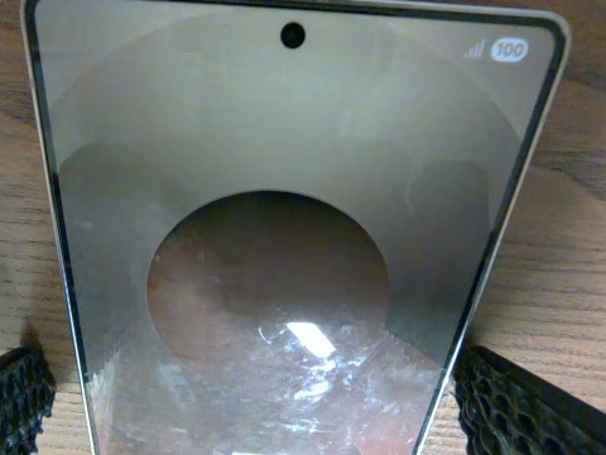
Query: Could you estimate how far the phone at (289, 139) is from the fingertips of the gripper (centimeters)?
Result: 6 centimeters
